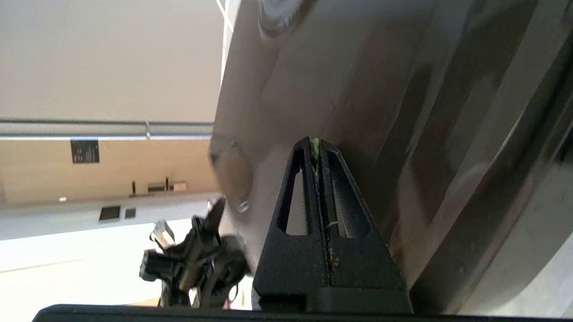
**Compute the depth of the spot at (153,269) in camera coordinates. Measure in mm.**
544 millimetres

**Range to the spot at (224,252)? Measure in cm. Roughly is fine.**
58 centimetres

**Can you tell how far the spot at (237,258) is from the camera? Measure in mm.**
584 millimetres

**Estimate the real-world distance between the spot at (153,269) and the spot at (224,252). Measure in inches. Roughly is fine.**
5 inches

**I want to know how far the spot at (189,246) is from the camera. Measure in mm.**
565 millimetres

